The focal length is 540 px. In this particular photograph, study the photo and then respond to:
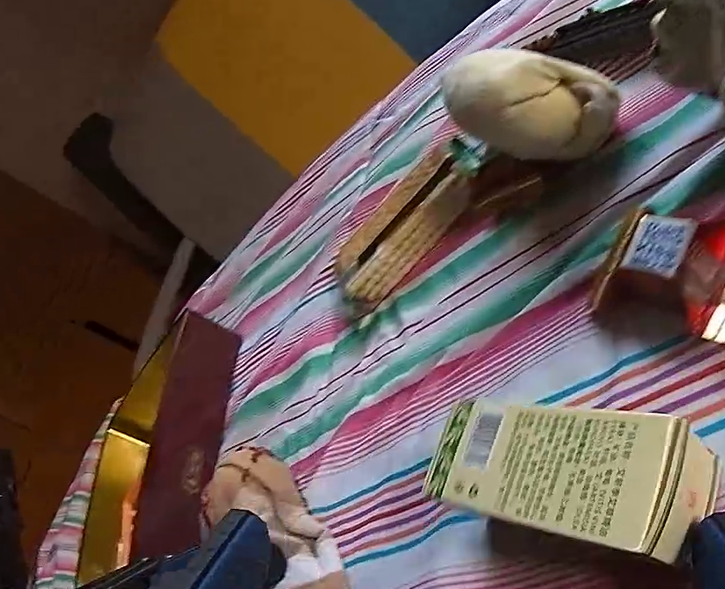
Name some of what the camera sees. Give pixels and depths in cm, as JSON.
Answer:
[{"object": "pale green carton", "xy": [567, 477], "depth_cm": 10.7}]

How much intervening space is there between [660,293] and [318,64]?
97.4 cm

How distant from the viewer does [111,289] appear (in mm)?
1697

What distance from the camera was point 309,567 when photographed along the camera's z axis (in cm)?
18.3

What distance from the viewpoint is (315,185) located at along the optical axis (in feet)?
1.598

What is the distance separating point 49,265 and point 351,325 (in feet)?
5.487

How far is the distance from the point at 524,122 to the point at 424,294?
9.7cm

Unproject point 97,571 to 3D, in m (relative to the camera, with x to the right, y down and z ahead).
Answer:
(-0.304, 0.278, 0.475)

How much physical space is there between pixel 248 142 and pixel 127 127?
14.37 inches

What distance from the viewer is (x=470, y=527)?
15.7 centimetres

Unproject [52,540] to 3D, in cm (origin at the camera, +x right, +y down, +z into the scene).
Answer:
(-61.1, 42.3, 81.2)

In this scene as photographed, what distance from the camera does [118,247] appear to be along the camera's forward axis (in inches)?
70.68

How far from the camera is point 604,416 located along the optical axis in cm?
10.7

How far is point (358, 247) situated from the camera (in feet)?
0.982

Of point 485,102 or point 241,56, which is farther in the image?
point 241,56

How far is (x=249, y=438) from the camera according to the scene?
342 millimetres

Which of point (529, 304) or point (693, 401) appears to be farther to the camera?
point (529, 304)
